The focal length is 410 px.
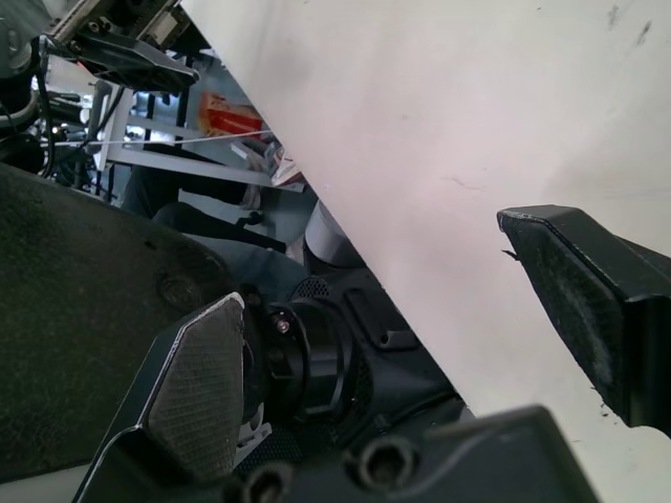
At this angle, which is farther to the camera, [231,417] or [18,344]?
[18,344]

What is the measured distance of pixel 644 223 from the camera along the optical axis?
0.374ft

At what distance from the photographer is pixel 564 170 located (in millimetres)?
132

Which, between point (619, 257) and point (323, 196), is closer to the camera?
point (619, 257)

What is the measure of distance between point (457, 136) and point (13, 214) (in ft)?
0.741

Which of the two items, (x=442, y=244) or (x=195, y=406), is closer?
(x=195, y=406)

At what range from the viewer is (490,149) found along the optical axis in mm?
152

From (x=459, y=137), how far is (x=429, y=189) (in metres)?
0.023

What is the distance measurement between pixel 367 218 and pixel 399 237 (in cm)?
2.2

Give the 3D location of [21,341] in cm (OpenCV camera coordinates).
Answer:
(-14.4, 4.2, 18.4)

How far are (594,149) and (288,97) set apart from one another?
17.9 centimetres

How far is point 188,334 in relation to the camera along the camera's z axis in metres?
0.079

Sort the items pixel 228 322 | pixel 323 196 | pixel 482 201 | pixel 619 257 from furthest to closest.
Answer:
pixel 323 196, pixel 482 201, pixel 228 322, pixel 619 257

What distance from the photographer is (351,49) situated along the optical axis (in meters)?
0.223

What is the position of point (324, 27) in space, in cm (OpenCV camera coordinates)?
(-0.8, -13.4, 24.7)

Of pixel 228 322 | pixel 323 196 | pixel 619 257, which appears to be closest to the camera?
pixel 619 257

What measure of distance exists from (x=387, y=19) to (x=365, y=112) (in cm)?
5.2

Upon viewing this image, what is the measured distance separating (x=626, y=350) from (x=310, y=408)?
0.220 metres

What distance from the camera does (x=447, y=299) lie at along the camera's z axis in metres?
0.152

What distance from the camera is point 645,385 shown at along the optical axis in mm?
62

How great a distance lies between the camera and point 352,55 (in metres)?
0.221

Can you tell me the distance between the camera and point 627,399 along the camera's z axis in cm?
6.4

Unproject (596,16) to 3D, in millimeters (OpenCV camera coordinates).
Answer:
(87, -78, 137)
